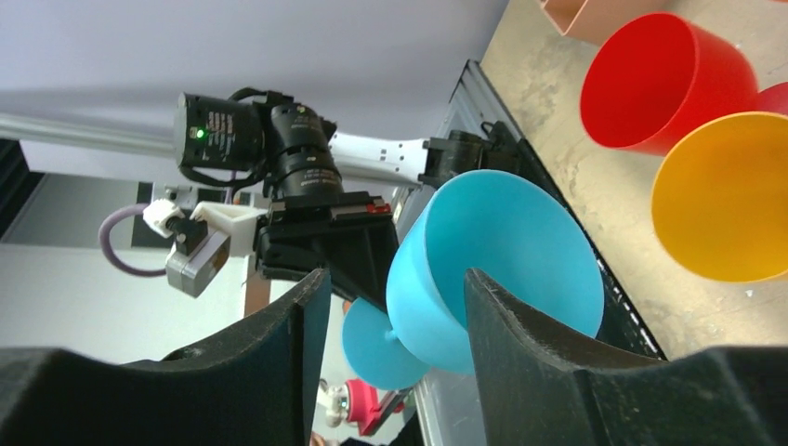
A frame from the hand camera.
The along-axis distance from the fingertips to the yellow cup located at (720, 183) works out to 8.7 centimeters.
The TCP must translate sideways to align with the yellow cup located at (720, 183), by 19.1 centimeters right.
